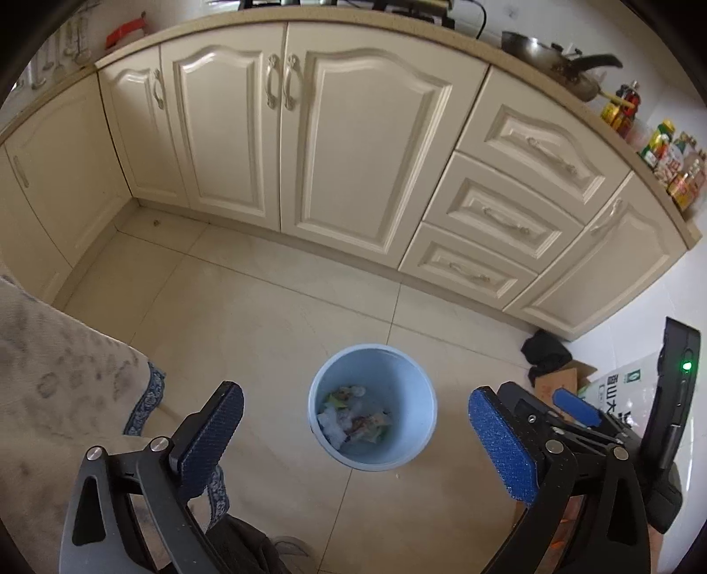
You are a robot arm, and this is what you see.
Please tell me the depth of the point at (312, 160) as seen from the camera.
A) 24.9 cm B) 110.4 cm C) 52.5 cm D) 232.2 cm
C
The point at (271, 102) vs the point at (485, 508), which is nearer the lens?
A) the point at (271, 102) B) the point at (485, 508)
A
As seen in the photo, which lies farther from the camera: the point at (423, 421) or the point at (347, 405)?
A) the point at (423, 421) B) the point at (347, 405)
B
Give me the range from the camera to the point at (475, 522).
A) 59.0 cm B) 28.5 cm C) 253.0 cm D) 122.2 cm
A
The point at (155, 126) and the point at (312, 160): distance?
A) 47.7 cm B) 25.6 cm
A
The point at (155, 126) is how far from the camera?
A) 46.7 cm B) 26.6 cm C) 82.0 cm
A
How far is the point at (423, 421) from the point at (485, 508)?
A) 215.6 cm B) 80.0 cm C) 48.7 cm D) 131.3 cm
C
